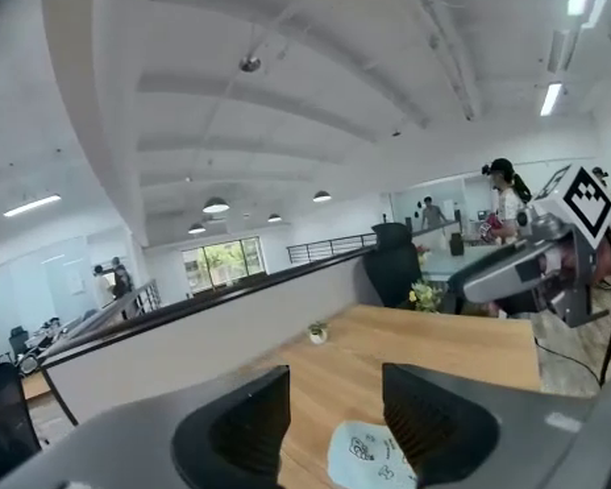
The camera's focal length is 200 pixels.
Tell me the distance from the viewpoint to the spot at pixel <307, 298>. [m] About 0.843 m
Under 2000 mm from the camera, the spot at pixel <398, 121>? No
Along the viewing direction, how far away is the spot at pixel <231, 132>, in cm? About 396.9 cm
